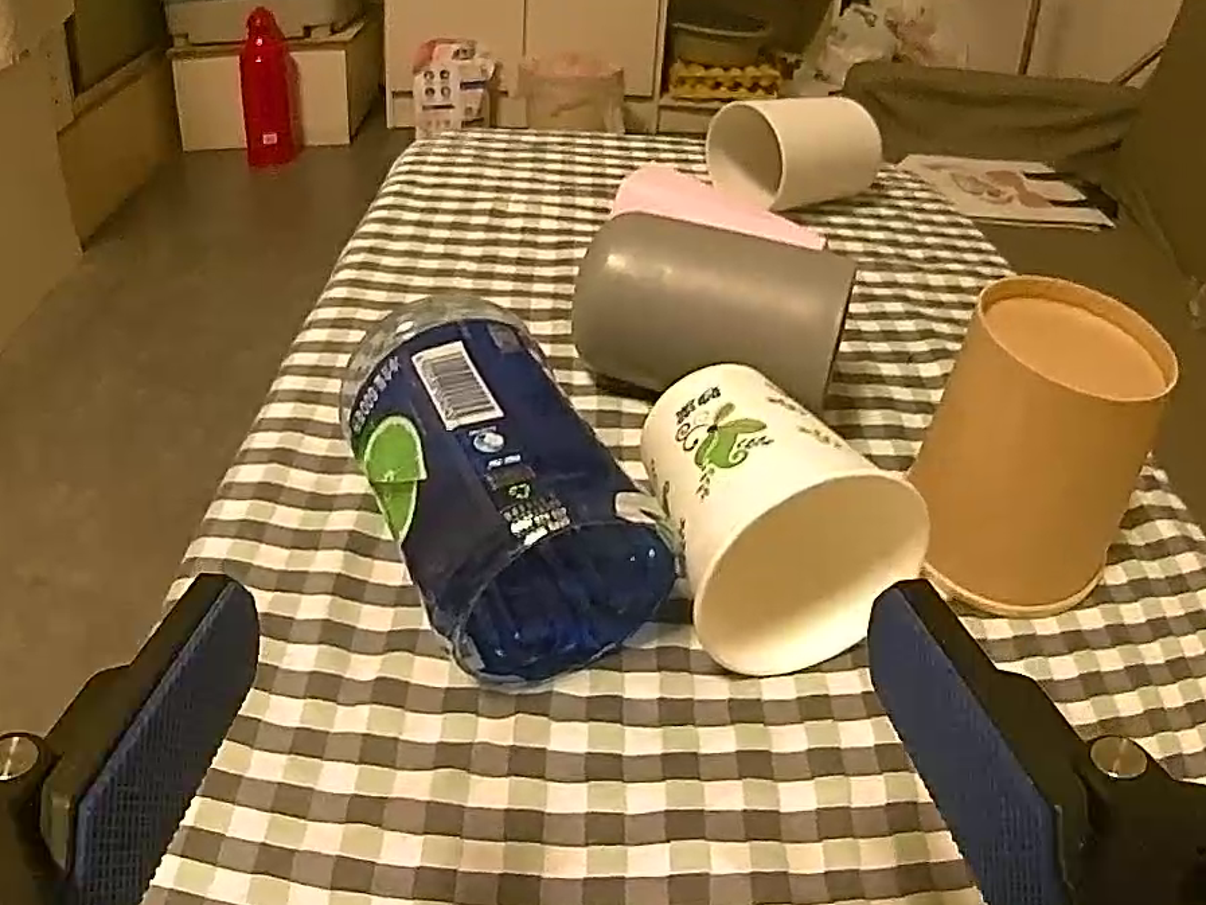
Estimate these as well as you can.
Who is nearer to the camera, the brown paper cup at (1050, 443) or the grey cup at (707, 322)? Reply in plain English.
In the depth comparison of the brown paper cup at (1050, 443) and the grey cup at (707, 322), the closer one is the brown paper cup.

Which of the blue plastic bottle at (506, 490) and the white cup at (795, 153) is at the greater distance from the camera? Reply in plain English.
Between the blue plastic bottle at (506, 490) and the white cup at (795, 153), the one lying at greater depth is the white cup.

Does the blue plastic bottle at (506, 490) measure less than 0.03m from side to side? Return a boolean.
false

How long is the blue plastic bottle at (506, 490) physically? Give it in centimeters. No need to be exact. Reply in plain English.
Physically, the blue plastic bottle at (506, 490) is about 12cm in length.

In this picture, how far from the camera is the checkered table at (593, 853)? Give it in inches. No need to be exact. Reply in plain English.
Along the camera's viewing axis, the checkered table at (593, 853) is 7in out.

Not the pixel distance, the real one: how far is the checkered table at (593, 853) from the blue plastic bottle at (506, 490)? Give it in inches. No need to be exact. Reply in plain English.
The real-world distance between the checkered table at (593, 853) and the blue plastic bottle at (506, 490) is approximately 4in.

